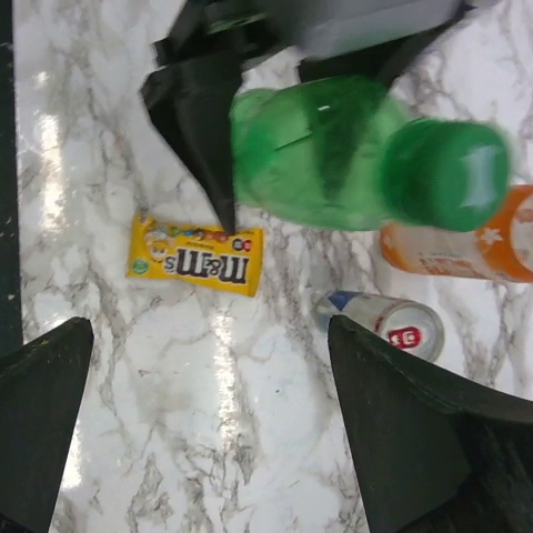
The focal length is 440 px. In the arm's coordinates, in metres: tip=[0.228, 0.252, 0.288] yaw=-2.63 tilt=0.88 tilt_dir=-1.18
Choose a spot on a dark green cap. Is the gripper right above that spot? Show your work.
Dark green cap: at (446, 171)
Where the gripper would land: (177, 289)
Gap right in the image ≈ 0.054 m
Gap up in the image ≈ 0.044 m
Image right, in the arm's axes = (cos(yaw), sin(yaw)) = (cos(-2.63), sin(-2.63)) = (-0.872, -0.490)
Image up, in the arm's axes = (-sin(yaw), cos(yaw)) = (0.490, -0.872)
Move = gap right · image right + gap up · image up = 0.054 · (-0.872, -0.490) + 0.044 · (0.490, -0.872) = (-0.026, -0.065) m
Goal = tip + move = (0.228, 0.252) + (-0.026, -0.065) = (0.202, 0.187) m
Distance to move = √((-0.026)² + (-0.065)²) = 0.070 m
Lined up (within 0.02 m)? 0.070 ≥ 0.02, so no
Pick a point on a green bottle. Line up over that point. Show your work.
Green bottle: at (332, 154)
Where the gripper would land: (177, 289)
Gap right in the image ≈ 0.040 m
Gap up in the image ≈ 0.058 m
Image right, in the arm's axes = (cos(yaw), sin(yaw)) = (cos(-2.63), sin(-2.63)) = (-0.872, -0.490)
Image up, in the arm's axes = (-sin(yaw), cos(yaw)) = (0.490, -0.872)
Move = gap right · image right + gap up · image up = 0.040 · (-0.872, -0.490) + 0.058 · (0.490, -0.872) = (-0.006, -0.070) m
Goal = tip + move = (0.228, 0.252) + (-0.006, -0.070) = (0.222, 0.182) m
Distance to move = √((-0.006)² + (-0.070)²) = 0.070 m
Lined up before the move (within 0.02 m)? 0.070 ≥ 0.02, so no
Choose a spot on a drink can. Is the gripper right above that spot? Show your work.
Drink can: at (404, 322)
Where the gripper would land: (177, 289)
Gap right in the image ≈ 0.157 m
Gap up in the image ≈ -0.019 m
Image right, in the arm's axes = (cos(yaw), sin(yaw)) = (cos(-2.63), sin(-2.63)) = (-0.872, -0.490)
Image up, in the arm's axes = (-sin(yaw), cos(yaw)) = (0.490, -0.872)
Move = gap right · image right + gap up · image up = 0.157 · (-0.872, -0.490) + (-0.019) · (0.490, -0.872) = (-0.146, -0.060) m
Goal = tip + move = (0.228, 0.252) + (-0.146, -0.060) = (0.082, 0.192) m
Distance to move = √((-0.146)² + (-0.060)²) = 0.158 m
Lined up (within 0.02 m)? 0.158 ≥ 0.02, so no
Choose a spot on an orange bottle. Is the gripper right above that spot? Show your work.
Orange bottle: at (528, 244)
Where the gripper would land: (177, 289)
Gap right in the image ≈ 0.210 m
Gap up in the image ≈ 0.033 m
Image right, in the arm's axes = (cos(yaw), sin(yaw)) = (cos(-2.63), sin(-2.63)) = (-0.872, -0.490)
Image up, in the arm's axes = (-sin(yaw), cos(yaw)) = (0.490, -0.872)
Move = gap right · image right + gap up · image up = 0.210 · (-0.872, -0.490) + 0.033 · (0.490, -0.872) = (-0.167, -0.132) m
Goal = tip + move = (0.228, 0.252) + (-0.167, -0.132) = (0.061, 0.120) m
Distance to move = √((-0.167)² + (-0.132)²) = 0.213 m
Lined up (within 0.02 m)? 0.213 ≥ 0.02, so no
